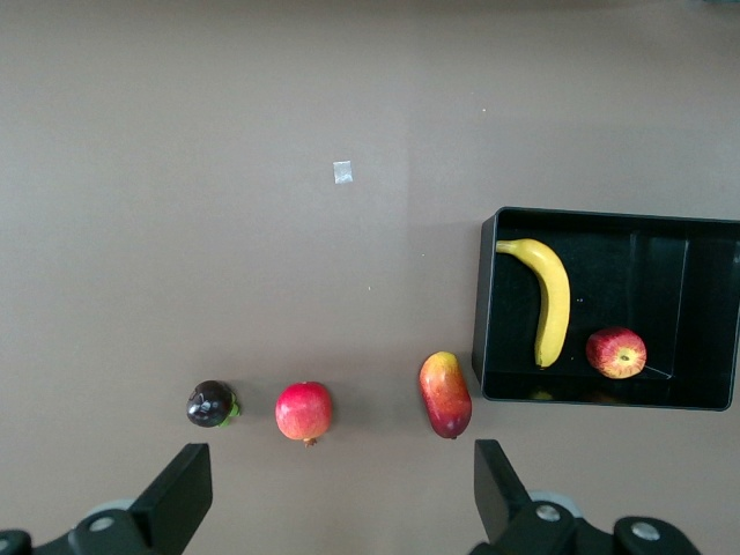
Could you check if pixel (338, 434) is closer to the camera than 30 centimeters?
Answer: no
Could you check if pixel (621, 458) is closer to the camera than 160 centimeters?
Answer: yes
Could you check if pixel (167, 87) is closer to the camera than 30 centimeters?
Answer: no
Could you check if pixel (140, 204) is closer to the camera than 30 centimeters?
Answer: no
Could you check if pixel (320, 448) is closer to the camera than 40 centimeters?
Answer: no
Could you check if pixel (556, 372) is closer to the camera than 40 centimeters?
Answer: no
